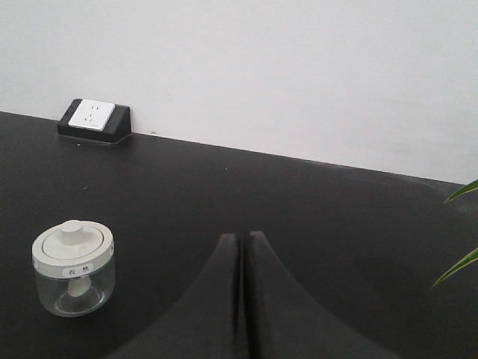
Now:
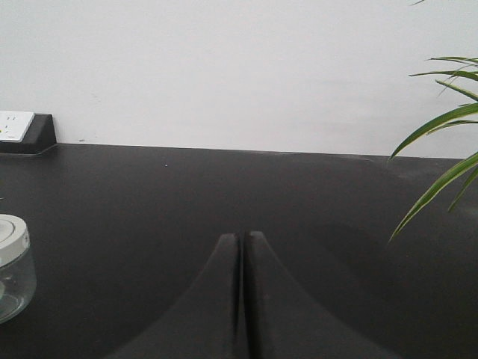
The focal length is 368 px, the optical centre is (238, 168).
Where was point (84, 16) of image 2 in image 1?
[167, 20]
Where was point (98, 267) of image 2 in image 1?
[163, 270]
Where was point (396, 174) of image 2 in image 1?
[455, 206]
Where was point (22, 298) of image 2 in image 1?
[103, 292]
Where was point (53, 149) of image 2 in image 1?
[128, 139]
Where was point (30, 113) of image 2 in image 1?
[112, 104]
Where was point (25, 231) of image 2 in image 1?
[112, 242]
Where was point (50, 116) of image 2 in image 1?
[128, 108]
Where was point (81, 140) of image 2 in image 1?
[153, 132]
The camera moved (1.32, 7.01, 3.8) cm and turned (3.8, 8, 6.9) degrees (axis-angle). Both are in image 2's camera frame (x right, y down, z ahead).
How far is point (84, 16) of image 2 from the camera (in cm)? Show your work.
In image 1: (167, 20)
Lens distortion: small
Corrected for the turn = (167, 20) rotated by (-3.8, -8, -6.9) degrees = (98, 55)
Parallax in y = 55 - 16 = 39 px
Pixels from centre = 55 - 168 = -113 px
Depth = (focal length * move down - pixels from centre * move ahead) / parallax = (368 * 7.01 - (-113) * 3.8) / 39 = (2579.68 - (-429.4)) / 39 = 3009.08 / 39 = 77.2 cm
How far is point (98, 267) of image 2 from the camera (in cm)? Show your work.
In image 1: (163, 270)
Lens distortion: small
Corrected for the turn = (163, 270) rotated by (-3.8, -8, -6.9) degrees = (121, 313)
Parallax in y = 313 - 267 = 46 px
Pixels from centre = 313 - 168 = 145 px
Depth = (focal length * move down - pixels from centre * move ahead) / parallax = (368 * 7.01 - 145 * 3.8) / 46 = (2579.68 - 551) / 46 = 2028.68 / 46 = 44.1 cm
